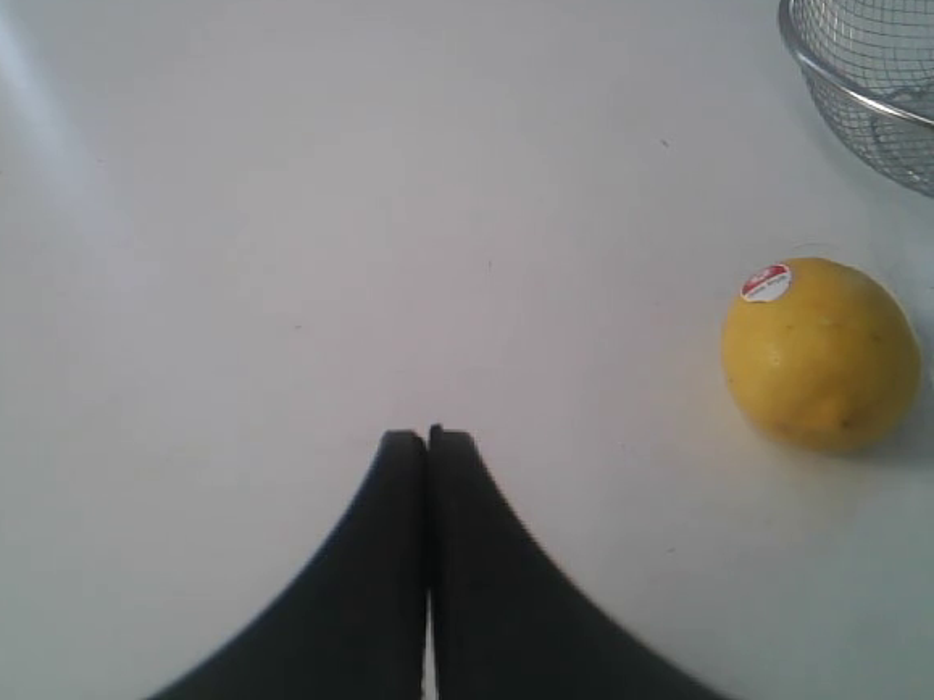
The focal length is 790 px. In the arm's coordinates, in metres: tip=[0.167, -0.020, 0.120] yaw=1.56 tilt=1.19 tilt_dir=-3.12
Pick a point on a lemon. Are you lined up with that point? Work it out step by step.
Lemon: pixel (821, 352)
Where the gripper would land if it went straight down: below the picture
Gap right in the picture ≈ 0.115 m
Gap up in the picture ≈ 0.097 m
Picture right, in the arm's axes = (cos(yaw), sin(yaw)) = (cos(1.56), sin(1.56)) = (0.011, 1.000)
Picture up, in the arm's axes = (-sin(yaw), cos(yaw)) = (-1.000, 0.011)
Move = gap right × picture right + gap up × picture up = 0.115 × (0.011, 1.000) + 0.097 × (-1.000, 0.011) = (-0.096, 0.116) m
New position = tip + move = (0.167, -0.020) + (-0.096, 0.116) = (0.071, 0.096) m
Length of the move = √((-0.096)² + 0.116²) = 0.151 m
Lined up (within 0.02 m)? 0.151 ≥ 0.02, so no
